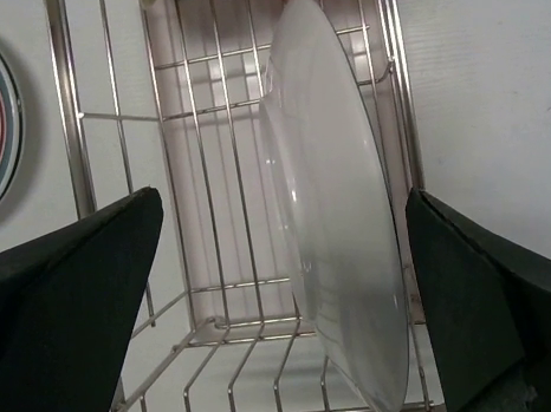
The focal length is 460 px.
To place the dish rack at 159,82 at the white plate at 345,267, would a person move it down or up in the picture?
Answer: down
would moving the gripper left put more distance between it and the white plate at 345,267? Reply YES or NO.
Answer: YES
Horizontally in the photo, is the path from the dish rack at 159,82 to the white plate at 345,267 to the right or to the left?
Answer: right
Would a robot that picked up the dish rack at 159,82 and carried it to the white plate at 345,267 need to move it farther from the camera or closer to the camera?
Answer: closer
